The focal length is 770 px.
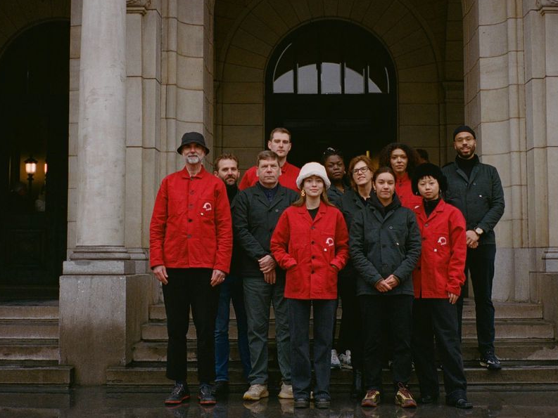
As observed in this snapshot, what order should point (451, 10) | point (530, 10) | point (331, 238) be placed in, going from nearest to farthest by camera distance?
point (331, 238), point (530, 10), point (451, 10)

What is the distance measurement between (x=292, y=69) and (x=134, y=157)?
640 centimetres

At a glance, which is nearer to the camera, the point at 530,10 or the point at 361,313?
the point at 361,313

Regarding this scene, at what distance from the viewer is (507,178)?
10045mm

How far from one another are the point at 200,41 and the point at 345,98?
5.38 m

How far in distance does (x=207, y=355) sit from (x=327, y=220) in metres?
1.73

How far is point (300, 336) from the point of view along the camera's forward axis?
23.1ft

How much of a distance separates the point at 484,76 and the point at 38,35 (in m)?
9.32

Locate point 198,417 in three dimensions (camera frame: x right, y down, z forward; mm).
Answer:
(-691, 1790, 6690)

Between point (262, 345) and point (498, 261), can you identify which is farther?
point (498, 261)

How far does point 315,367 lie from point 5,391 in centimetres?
320

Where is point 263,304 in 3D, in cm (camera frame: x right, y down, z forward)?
(-15, 91, 740)

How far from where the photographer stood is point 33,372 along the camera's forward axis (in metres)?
8.21

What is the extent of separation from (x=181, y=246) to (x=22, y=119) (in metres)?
9.37

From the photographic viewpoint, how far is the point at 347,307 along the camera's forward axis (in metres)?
7.78

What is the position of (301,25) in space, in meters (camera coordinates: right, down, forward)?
(0.45, -3.67, 15.20)

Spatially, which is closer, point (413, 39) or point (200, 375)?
point (200, 375)

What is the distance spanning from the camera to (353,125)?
15.3 meters

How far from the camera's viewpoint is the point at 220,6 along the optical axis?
1502cm

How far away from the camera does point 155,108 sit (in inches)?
395

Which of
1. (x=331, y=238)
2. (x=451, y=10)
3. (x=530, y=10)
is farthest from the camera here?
(x=451, y=10)

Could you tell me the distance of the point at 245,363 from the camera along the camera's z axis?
777cm

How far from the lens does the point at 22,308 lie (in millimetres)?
9489
